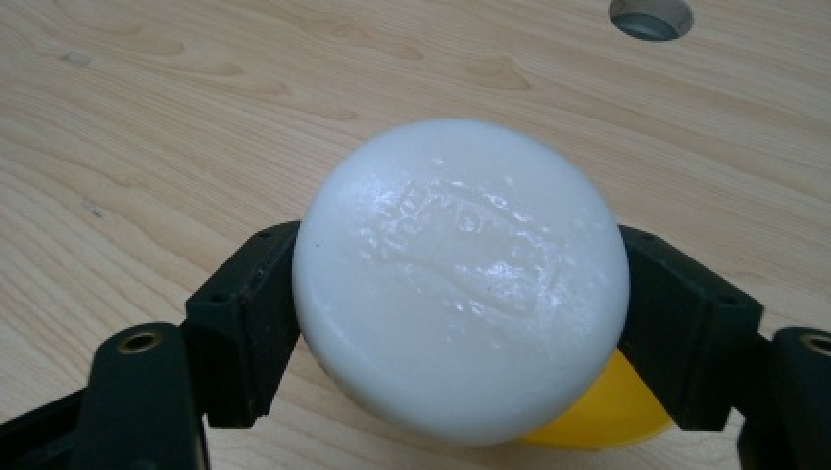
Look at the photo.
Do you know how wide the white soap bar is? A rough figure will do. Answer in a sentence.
Side to side, the width of the white soap bar is about 2 inches.
